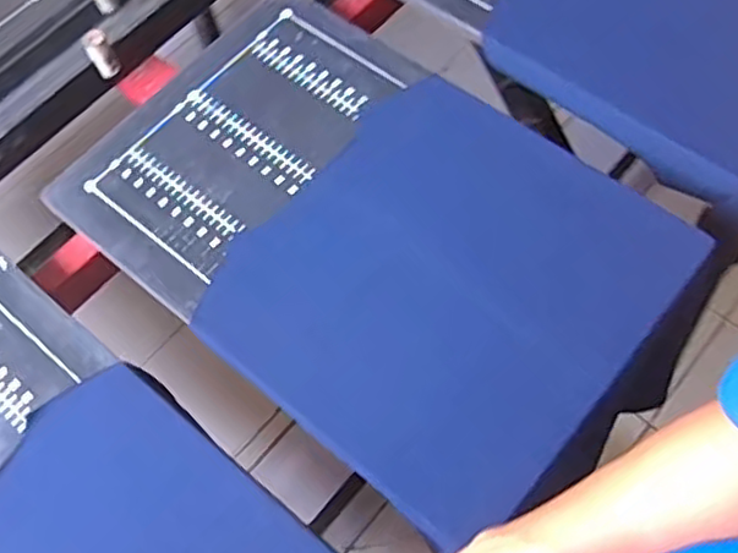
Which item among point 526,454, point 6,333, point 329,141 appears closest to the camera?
point 526,454

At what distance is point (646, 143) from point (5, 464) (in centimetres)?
75.9

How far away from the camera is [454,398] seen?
73.7 cm

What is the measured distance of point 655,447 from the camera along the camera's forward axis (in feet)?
1.56

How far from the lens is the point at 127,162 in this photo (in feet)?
2.84

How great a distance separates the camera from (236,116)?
886 millimetres

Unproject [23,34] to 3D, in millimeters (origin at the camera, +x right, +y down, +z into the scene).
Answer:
(-442, -309, 972)

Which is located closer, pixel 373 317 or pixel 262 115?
pixel 373 317

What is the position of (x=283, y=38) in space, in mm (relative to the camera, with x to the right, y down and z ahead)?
(-107, -295, 946)

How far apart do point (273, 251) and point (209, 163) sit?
13.9 cm

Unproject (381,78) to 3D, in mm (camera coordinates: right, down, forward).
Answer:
(14, -233, 901)

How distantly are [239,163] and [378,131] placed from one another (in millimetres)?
162

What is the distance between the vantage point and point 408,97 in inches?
34.61

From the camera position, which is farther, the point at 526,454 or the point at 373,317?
the point at 373,317

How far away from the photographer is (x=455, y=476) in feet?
2.31

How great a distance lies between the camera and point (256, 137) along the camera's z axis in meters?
0.87

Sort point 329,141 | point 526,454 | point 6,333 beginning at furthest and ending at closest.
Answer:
point 329,141
point 6,333
point 526,454

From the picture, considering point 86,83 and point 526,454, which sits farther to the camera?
point 86,83

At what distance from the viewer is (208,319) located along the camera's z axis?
76.1 cm

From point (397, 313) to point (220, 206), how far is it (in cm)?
23.1

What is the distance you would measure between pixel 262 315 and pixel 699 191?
51.6 centimetres

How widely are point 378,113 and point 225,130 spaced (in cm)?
17.9

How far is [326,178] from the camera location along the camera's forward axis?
0.84 meters
